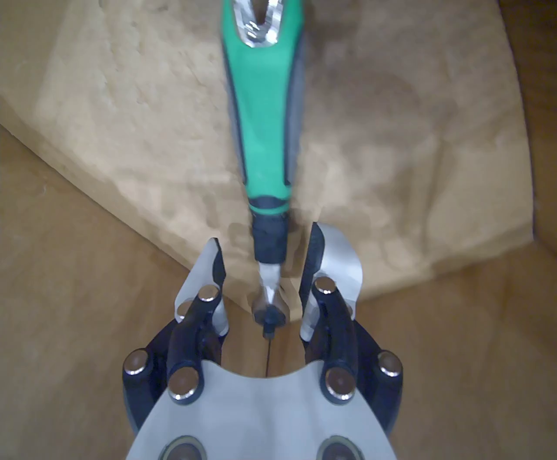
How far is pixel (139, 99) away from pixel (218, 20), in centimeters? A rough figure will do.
5 cm.

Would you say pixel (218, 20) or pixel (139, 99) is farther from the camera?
Pixel (139, 99).

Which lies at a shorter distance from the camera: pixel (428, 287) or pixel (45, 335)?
Pixel (45, 335).

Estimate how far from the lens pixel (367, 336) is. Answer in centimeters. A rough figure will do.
8 cm.

